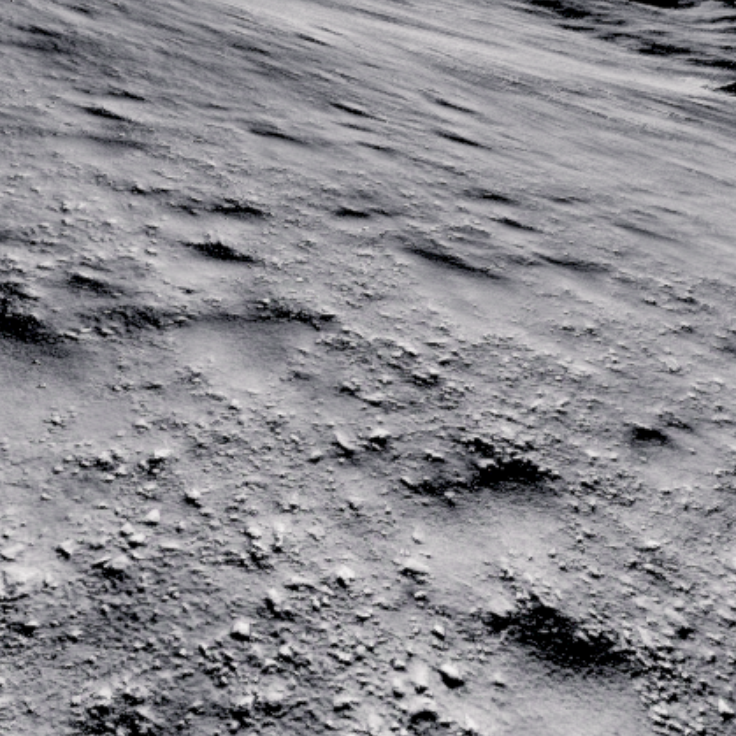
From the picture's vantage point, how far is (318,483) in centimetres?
328

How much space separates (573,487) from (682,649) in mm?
1043

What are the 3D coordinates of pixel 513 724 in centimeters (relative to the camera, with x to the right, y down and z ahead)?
(62, 150, 243)

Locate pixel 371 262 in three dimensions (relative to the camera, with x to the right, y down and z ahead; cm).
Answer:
(5, -108, 568)

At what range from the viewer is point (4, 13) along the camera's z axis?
10411mm

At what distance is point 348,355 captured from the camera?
14.2 feet

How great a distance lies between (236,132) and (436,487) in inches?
268

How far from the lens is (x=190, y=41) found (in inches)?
481

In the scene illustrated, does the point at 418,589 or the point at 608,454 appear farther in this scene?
the point at 608,454

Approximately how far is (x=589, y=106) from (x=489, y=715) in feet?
66.1

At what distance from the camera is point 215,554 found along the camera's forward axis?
281 cm

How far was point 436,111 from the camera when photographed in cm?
1251

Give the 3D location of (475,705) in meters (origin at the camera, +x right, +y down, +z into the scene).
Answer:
(0.47, 1.44, 2.47)

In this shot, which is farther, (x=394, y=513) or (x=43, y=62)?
(x=43, y=62)

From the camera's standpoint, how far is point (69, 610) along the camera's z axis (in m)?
2.48

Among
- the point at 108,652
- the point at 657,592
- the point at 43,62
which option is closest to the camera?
the point at 108,652

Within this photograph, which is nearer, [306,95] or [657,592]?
[657,592]

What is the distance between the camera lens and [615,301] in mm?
6073

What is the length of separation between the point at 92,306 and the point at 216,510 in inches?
82.3

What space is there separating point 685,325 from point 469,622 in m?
4.61

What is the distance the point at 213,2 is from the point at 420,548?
19.5m

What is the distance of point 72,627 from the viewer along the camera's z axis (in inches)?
95.5

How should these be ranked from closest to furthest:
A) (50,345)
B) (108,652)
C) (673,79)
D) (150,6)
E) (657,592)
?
(108,652), (657,592), (50,345), (150,6), (673,79)
